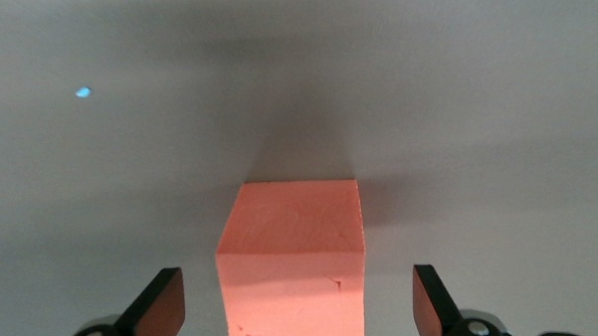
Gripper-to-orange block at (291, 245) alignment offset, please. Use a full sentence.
The sideways and vertical offset from the gripper's axis to the orange block at (291, 245) is 0.003 meters left and 0.010 meters up.
